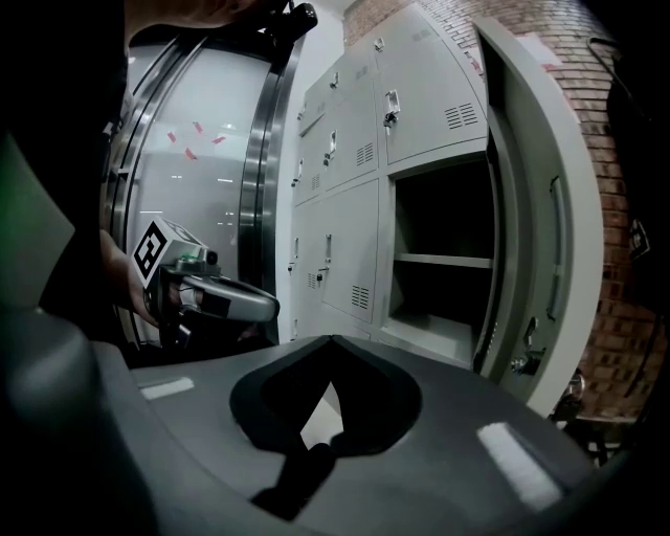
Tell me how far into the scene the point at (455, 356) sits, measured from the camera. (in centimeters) 26.3 centimeters
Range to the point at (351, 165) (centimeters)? 49.5 centimeters
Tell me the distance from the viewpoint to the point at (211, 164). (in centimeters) 72.9 centimeters
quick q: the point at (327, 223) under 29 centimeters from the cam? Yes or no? no
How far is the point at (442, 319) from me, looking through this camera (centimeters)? 43.5 centimeters
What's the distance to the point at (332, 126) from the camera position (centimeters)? 58.1 centimeters
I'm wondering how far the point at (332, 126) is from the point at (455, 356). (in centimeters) 92.9 centimeters
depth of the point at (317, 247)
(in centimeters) 66.7 centimeters
